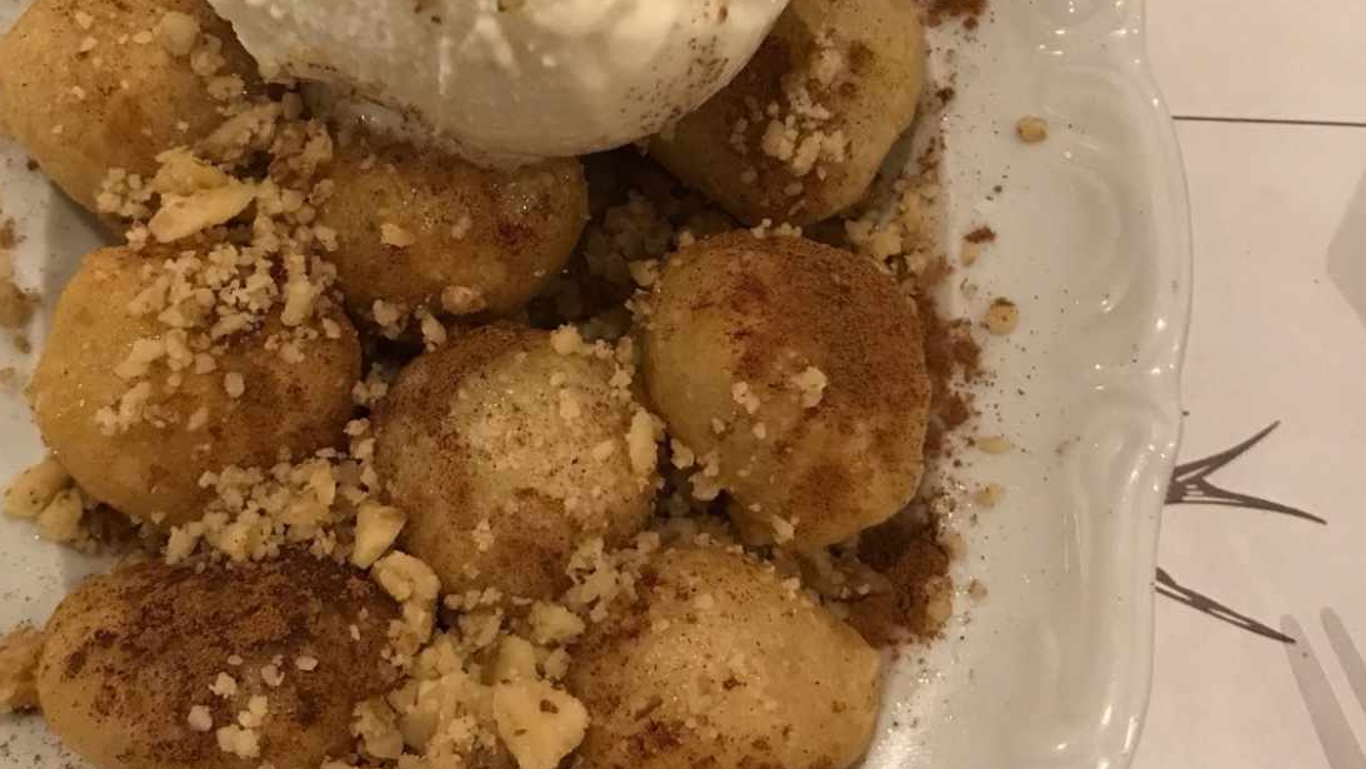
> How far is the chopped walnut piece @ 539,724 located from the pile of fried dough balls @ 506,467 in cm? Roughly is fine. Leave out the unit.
3
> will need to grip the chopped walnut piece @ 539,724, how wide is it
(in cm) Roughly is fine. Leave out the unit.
1
